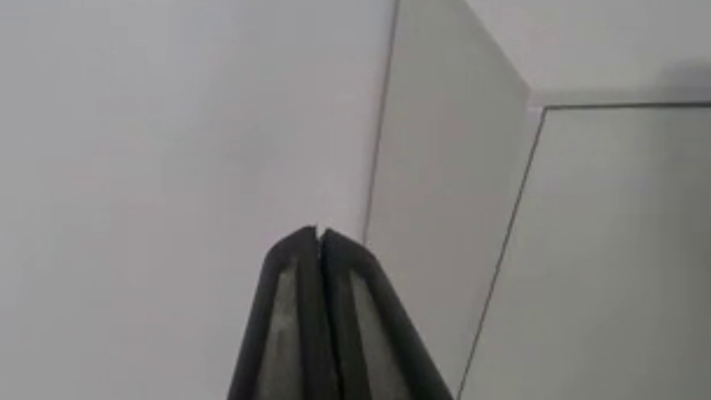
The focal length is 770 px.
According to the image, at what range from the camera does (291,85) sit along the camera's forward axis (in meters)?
0.66

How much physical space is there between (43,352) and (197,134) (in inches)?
12.51

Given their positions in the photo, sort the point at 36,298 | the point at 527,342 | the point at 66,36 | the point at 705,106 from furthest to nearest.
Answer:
1. the point at 36,298
2. the point at 66,36
3. the point at 527,342
4. the point at 705,106

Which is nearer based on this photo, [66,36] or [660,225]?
[660,225]

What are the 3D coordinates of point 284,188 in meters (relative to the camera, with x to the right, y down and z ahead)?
(-0.068, -0.010, 0.725)

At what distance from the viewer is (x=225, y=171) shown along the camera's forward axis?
701 millimetres

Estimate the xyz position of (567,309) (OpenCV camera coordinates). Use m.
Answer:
(0.127, 0.068, 0.483)

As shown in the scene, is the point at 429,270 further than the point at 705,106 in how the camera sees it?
Yes

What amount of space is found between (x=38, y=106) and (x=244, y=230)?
0.732ft

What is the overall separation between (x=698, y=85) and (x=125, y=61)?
0.41 m

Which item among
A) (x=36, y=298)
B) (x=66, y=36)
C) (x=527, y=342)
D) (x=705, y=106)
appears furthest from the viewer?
(x=36, y=298)

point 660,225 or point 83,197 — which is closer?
point 660,225

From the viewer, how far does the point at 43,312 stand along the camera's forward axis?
75.3 centimetres

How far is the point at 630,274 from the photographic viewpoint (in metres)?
0.47

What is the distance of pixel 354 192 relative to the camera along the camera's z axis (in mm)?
743

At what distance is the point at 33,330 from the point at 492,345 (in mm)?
508

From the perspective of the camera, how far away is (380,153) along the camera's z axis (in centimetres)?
70.0

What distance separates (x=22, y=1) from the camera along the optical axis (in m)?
0.57

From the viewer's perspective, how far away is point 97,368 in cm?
81.8

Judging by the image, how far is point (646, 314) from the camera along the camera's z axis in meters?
0.50

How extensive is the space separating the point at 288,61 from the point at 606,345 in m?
0.33

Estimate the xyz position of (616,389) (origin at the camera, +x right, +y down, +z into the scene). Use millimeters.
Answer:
(181, 134, 552)

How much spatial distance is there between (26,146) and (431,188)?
13.69 inches
